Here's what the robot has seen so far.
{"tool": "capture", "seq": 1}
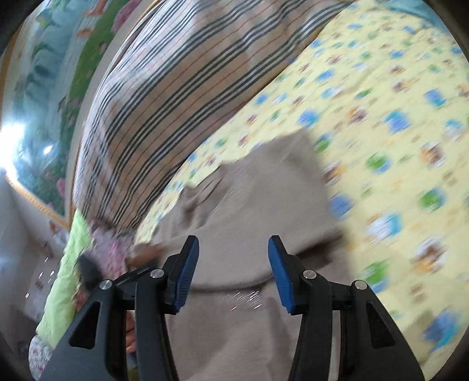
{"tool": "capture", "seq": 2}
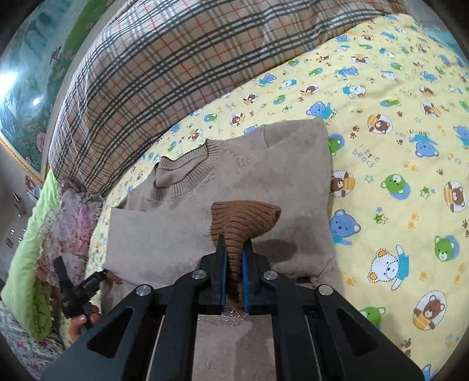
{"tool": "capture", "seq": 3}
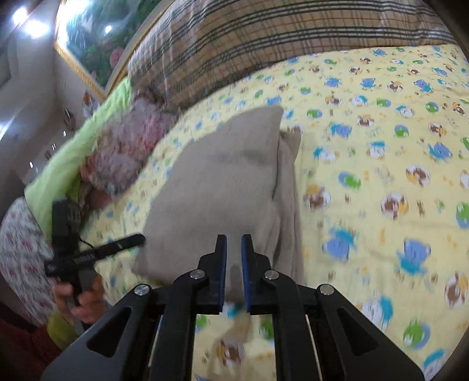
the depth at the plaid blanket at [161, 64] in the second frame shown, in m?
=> 0.296
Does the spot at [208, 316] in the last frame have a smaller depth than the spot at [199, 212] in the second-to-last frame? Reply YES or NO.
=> YES
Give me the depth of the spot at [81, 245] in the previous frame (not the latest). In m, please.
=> 0.486
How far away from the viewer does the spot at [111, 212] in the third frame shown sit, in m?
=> 0.543
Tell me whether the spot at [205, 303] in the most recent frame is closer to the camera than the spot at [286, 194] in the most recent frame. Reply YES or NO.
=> YES
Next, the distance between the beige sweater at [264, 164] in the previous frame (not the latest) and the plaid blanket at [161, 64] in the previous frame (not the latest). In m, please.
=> 0.320
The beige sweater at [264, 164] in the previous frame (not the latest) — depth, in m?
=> 0.216
